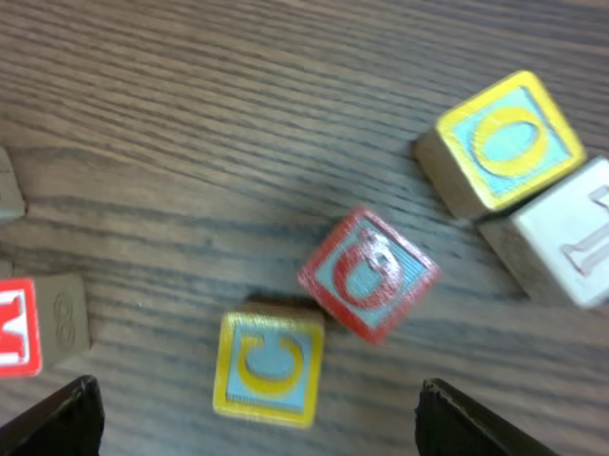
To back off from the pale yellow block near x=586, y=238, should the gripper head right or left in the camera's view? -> left
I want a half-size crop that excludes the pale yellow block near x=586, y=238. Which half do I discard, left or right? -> right
